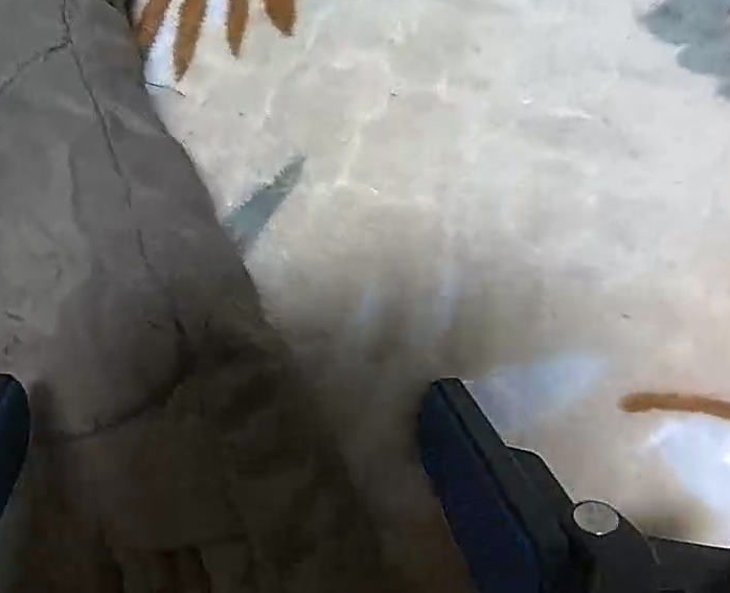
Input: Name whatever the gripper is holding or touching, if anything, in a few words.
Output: Nothing clearly held
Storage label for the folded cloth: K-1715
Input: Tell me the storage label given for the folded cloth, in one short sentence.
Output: The storage label is K-1715.
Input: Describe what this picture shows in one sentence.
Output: A wrinkled grey-brown cloth lies on a cream, soft-looking surface with orange, grey and white leaf-like shapes, with dark gripper fingers at the bottom of the view.
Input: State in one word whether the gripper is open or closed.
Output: Open
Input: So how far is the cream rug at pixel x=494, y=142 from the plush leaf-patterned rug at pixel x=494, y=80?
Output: 0.018 m.
